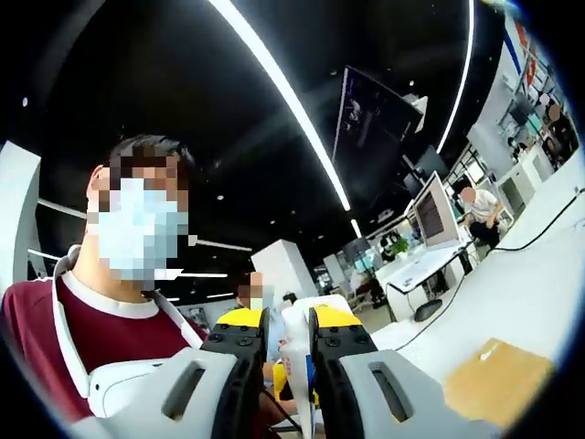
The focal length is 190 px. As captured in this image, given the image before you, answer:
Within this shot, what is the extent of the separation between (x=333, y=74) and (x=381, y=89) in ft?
7.141

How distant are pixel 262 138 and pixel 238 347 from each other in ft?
8.854

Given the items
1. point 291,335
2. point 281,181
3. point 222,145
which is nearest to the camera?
point 291,335

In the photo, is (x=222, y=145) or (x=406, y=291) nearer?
(x=406, y=291)

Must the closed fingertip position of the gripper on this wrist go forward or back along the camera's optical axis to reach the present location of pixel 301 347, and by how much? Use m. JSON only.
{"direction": "back", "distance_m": 0.034}

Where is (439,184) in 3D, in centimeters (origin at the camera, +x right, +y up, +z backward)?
(48.2, 11.6, -47.9)

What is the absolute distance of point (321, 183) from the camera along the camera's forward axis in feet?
12.437

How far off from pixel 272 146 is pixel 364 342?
281.5cm

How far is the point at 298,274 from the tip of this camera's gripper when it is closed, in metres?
4.476

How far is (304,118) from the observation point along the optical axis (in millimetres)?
1910

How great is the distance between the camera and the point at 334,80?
6.859ft

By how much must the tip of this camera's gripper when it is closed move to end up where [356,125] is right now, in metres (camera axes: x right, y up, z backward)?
(0.271, 0.454, -0.583)

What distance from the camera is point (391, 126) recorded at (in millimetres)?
549

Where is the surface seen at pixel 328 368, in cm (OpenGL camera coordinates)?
(1.3, -5.2, -5.2)

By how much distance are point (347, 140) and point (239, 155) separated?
205.9cm

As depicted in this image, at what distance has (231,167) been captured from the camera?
105.70 inches

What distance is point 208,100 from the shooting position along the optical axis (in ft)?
5.779

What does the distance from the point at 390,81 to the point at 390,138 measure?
2.599 m

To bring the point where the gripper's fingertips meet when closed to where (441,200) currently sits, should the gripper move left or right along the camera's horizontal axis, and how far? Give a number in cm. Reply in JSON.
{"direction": "right", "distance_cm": 48.9}

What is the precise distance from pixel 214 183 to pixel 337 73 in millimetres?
2462

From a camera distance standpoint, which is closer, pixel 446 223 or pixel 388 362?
pixel 388 362

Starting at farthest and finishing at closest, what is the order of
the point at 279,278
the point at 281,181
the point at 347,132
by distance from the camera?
the point at 279,278 → the point at 281,181 → the point at 347,132

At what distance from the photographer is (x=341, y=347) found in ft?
0.209

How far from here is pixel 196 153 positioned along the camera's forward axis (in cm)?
229.4

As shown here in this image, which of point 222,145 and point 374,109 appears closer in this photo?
point 374,109

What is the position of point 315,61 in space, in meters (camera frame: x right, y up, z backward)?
(0.323, 1.987, -1.802)

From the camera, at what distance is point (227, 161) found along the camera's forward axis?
2572mm
